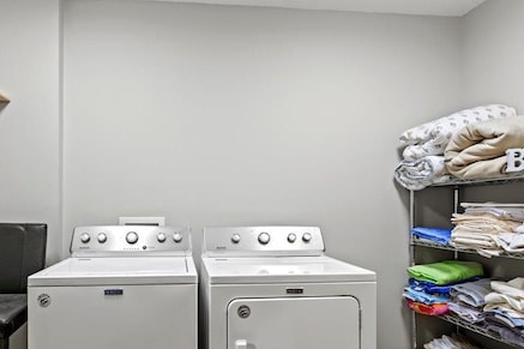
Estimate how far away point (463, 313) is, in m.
2.14
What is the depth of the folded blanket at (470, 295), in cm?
218.2
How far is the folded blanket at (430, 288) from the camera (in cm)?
240.4
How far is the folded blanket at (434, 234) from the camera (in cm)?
244.1
